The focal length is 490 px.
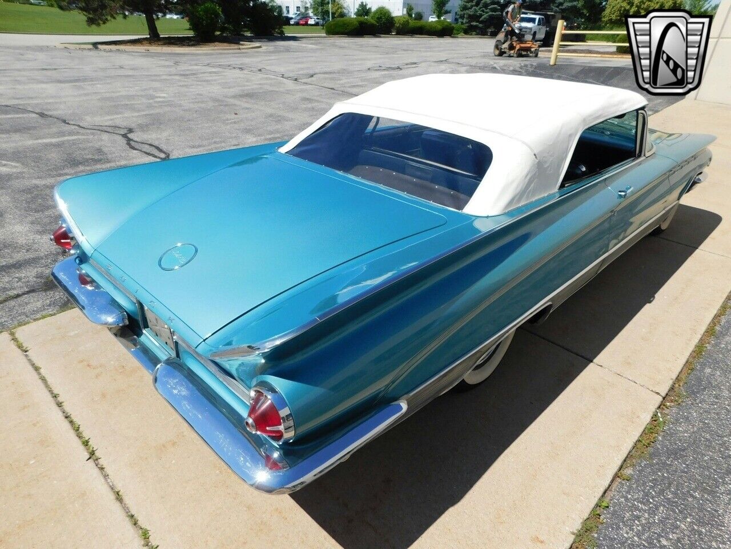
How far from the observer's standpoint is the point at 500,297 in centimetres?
230

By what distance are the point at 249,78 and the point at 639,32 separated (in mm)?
10698

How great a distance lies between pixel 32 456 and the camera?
7.62ft

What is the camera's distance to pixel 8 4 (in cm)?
4719

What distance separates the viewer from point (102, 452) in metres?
2.36

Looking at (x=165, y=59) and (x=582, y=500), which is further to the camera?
(x=165, y=59)

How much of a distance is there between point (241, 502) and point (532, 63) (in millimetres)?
16983

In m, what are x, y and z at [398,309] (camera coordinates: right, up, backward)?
(0.13, -0.14, -1.92)

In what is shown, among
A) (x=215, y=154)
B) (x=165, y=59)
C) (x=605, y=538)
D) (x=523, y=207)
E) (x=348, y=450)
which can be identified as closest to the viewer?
(x=348, y=450)

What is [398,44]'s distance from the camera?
1062 inches

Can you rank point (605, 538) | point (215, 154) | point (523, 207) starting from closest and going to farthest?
point (605, 538) < point (523, 207) < point (215, 154)

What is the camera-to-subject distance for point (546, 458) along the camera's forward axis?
2400 millimetres

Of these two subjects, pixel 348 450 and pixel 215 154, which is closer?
pixel 348 450

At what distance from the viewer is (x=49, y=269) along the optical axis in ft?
12.5

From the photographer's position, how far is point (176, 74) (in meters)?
13.7

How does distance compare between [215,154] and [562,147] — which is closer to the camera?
[562,147]

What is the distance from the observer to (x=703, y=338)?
329 cm

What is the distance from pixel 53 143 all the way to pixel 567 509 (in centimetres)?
760

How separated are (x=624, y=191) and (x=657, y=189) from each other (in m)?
0.66

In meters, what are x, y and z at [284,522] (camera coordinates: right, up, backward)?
(-0.35, -1.05, -2.10)

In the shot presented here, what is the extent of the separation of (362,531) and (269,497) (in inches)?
17.8

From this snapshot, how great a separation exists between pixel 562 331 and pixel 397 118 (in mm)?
1788

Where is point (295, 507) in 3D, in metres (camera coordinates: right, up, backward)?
(-0.31, -1.02, -2.16)
